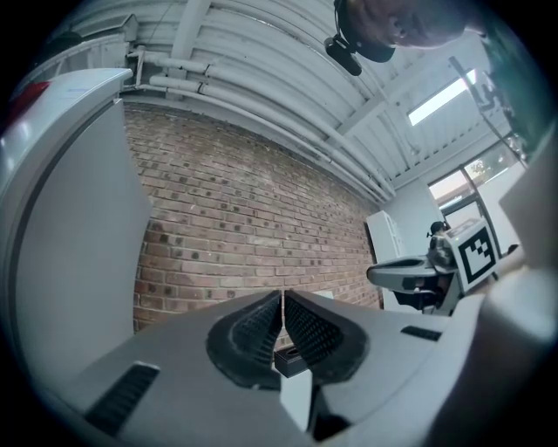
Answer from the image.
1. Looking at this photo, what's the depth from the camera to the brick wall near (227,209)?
73.2 centimeters.
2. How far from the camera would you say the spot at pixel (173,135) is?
About 68.4 centimeters from the camera.
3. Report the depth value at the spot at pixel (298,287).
Its depth is about 79.2 centimeters.
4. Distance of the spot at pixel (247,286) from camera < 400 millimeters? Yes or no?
No
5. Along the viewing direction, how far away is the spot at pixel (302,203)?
111.6 centimeters.
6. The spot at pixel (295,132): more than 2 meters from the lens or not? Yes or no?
No
